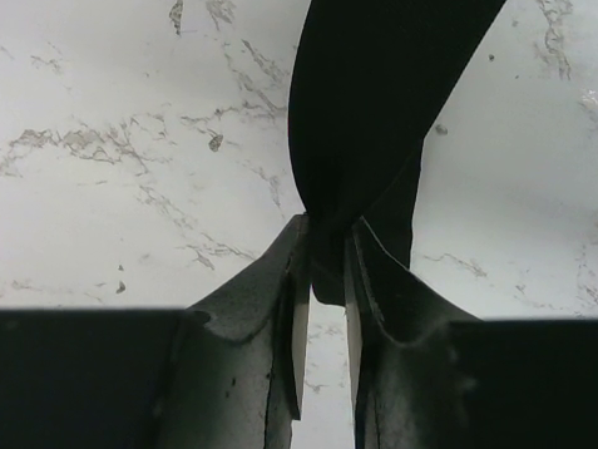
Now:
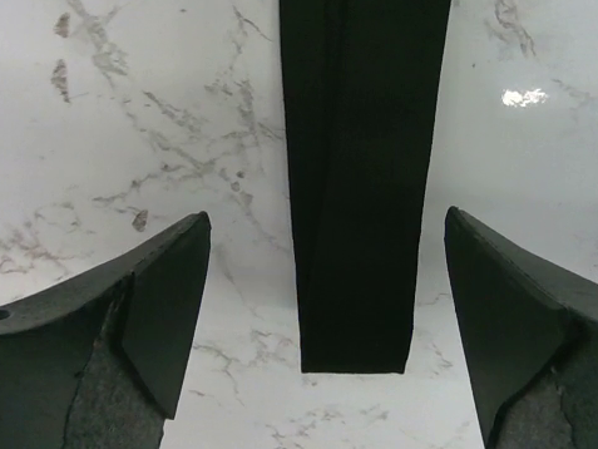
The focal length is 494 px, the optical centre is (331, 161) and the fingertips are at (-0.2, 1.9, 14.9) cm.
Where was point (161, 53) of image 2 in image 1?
[263, 11]
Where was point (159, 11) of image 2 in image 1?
out of view
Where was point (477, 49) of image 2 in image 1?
[522, 65]
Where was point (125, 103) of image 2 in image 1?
[225, 45]
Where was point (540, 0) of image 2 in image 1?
[585, 36]
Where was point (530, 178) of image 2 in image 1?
[540, 178]
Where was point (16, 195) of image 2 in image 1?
[119, 100]
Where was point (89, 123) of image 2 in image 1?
[192, 55]
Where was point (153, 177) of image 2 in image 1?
[234, 110]
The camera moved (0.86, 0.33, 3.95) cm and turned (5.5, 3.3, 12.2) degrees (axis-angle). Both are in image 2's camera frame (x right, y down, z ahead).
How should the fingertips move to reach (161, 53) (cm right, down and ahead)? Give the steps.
In image 1: (263, 11)
Lens distortion: small
With the camera's turn undone = (263, 11) rotated by (-5.5, -3.3, -12.2) degrees = (211, 80)
Disparity in x = 211 - 161 = 50 px
Pixels from centre = 211 - 331 = -120 px
Depth = (focal length * move right - pixels from centre * move ahead) / disparity = (494 * 0.86 - (-120) * 3.95) / 50 = (424.84 - (-474)) / 50 = 898.84 / 50 = 18.0 cm
Right of the camera = (x - centre x) * depth / focal length = (161 - 331) * 18.0 / 494 = -6.2 cm
Down from the camera = (y - centre y) * depth / focal length = (53 - 161) * 18.0 / 494 = -3.9 cm
From the fingertips = (right, down, depth) - fingertips = (-6.2, -3.9, 18.0) - (-0.2, 1.9, 14.9) = (-6.0, -5.8, 3.1) cm
Is that point where the fingertips would close? no
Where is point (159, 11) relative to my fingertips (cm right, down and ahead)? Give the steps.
In image 1: out of view, so can't triangulate
Depth ~ 17.2 cm
Right of the camera = (x - centre x) * depth / focal length = (159 - 331) * 17.2 / 494 = -6.0 cm
Down from the camera = (y - centre y) * depth / focal length = (11 - 161) * 17.2 / 494 = -5.2 cm
From the fingertips = (right, down, depth) - fingertips = (-6.0, -5.2, 17.2) - (-0.2, 1.9, 14.9) = (-5.8, -7.1, 2.3) cm
Is that point where the fingertips would close? no
